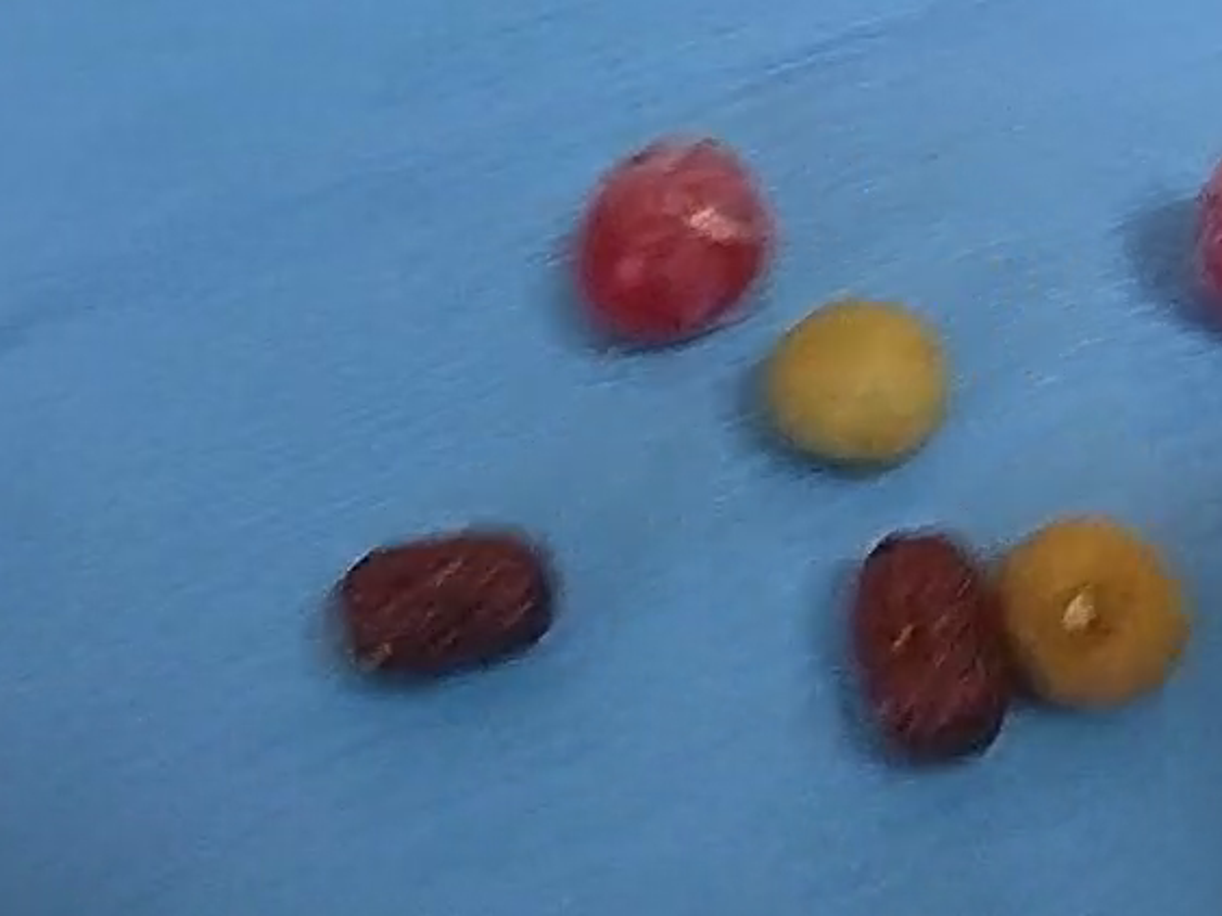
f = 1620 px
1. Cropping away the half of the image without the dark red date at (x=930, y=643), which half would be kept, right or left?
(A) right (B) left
(A)
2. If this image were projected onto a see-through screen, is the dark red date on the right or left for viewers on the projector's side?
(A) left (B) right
(B)
